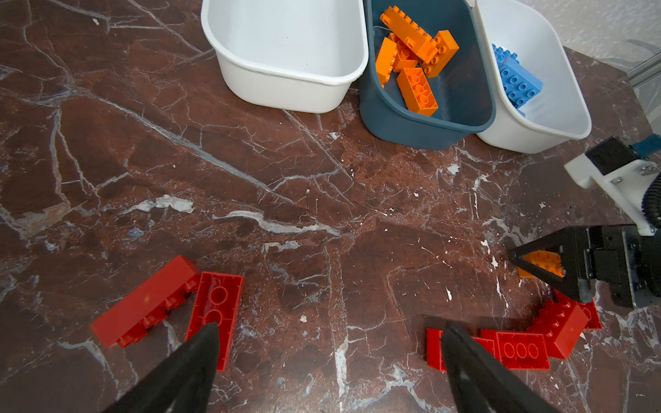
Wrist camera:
<question>How far away does pixel x=464, y=29 sit from the point where this was shot, in cm? A rough figure will do.</question>
<answer>34 cm</answer>
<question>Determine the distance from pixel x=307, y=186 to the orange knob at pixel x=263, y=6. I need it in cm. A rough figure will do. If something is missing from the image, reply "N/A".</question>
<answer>N/A</answer>
<question>Between pixel x=101, y=134 and pixel x=584, y=56, which is further from where the shot was taken?</question>
<answer>pixel x=584, y=56</answer>
<question>Quick one: pixel x=467, y=347 or the white rounded tub at pixel x=278, y=87, which is farther out from the camera? If something is missing from the image, reply "N/A".</question>
<answer>the white rounded tub at pixel x=278, y=87</answer>
<question>Please estimate how far pixel x=291, y=57 lies from the small studded orange bricks at pixel x=416, y=86. I need it in cm. A rough figure will do. If something is missing from the image, reply "N/A".</question>
<answer>17 cm</answer>
